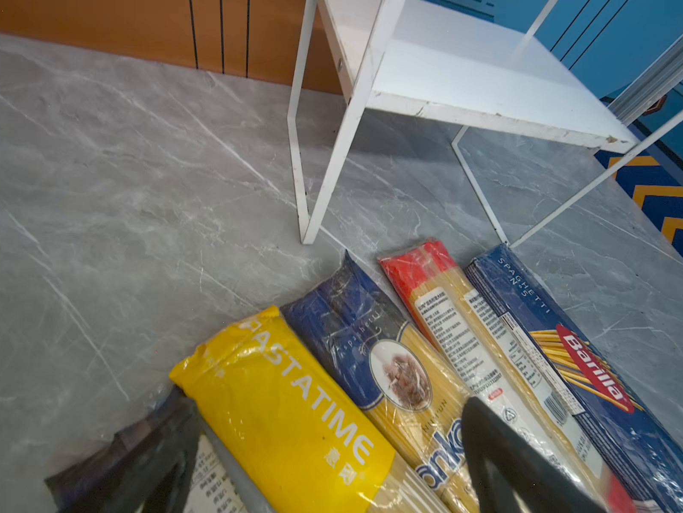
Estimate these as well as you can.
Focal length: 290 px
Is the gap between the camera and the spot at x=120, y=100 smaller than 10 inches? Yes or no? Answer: No
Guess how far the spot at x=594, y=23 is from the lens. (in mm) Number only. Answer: 504
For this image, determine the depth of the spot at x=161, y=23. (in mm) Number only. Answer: 379
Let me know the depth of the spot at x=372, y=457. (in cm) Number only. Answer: 20.0
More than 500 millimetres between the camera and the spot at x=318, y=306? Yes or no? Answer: No
